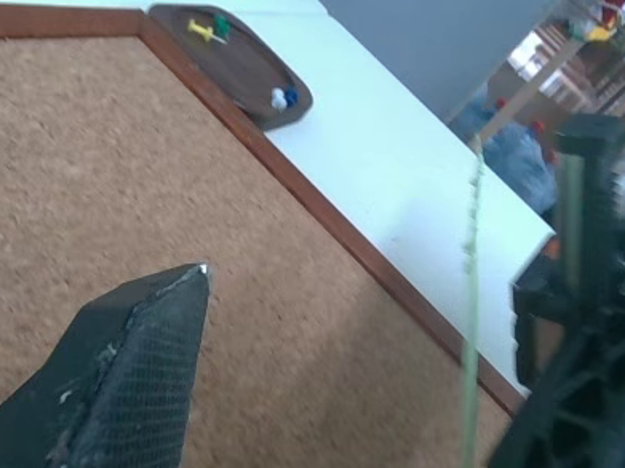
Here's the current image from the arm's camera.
Prompt: How far apart are the yellow pushpin near 200,32 and the spot at 149,87 in real space, point to point? No need to be exact.
Response: About 4 inches

Prompt: How far apart are the spot at 531,438 and the spot at 114,417 in real space, point to point? No need to be exact.
Response: About 3 inches

Prompt: How far apart are the spot at 232,111 and the spot at 42,13 in real space, point to point? No need to be exact.
Response: About 4 inches

Prompt: How far apart are the spot at 194,150 and the spot at 187,114 in real space, point to point? No need to be exact.
Response: About 1 inch

Prompt: How far away does the yellow pushpin near 200,32 sit from the point where this was shot? No need to be exact.
Response: About 14 inches

